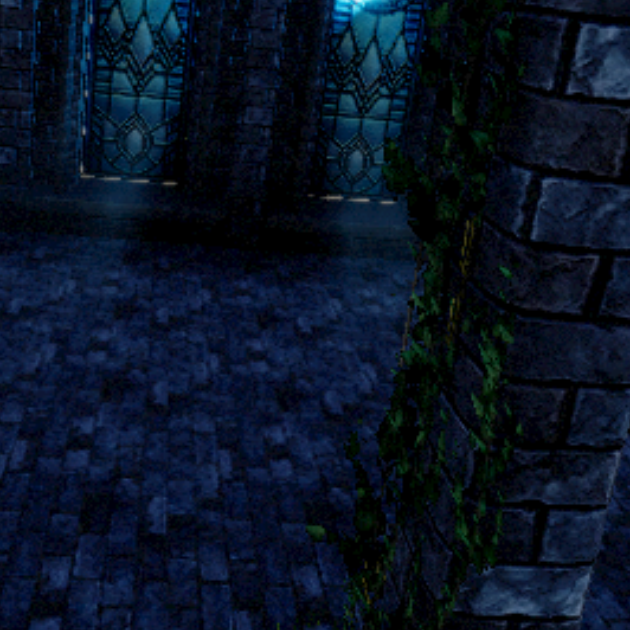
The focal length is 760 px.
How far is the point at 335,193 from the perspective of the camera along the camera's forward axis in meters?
10.4

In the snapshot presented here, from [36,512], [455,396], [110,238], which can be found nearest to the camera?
[455,396]

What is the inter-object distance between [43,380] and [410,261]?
5.64m

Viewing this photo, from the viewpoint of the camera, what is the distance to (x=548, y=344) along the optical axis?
221cm

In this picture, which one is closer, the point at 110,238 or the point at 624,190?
the point at 624,190

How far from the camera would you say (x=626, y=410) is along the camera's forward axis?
7.76 feet

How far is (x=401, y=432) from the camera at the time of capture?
263cm

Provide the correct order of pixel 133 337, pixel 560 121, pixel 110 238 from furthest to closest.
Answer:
pixel 110 238 > pixel 133 337 > pixel 560 121

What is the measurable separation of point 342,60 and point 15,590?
736 cm

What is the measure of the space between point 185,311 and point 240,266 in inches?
62.1

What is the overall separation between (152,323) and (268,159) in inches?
119

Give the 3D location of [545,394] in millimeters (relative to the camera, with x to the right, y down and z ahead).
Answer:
(630, 199, 2280)

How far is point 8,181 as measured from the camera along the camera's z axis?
9037 mm

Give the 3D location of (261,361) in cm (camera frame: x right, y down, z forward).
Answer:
(-54, 39, 738)

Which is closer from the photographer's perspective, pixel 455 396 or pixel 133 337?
pixel 455 396

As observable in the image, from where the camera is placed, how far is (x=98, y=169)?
9635 millimetres

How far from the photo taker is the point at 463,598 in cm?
255

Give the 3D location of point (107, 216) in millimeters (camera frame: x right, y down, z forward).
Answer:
(-2597, -1232, 9163)

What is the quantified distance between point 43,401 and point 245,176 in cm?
441

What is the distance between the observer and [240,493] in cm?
561

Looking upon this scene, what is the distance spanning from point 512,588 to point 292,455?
366cm

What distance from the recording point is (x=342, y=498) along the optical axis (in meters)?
5.77
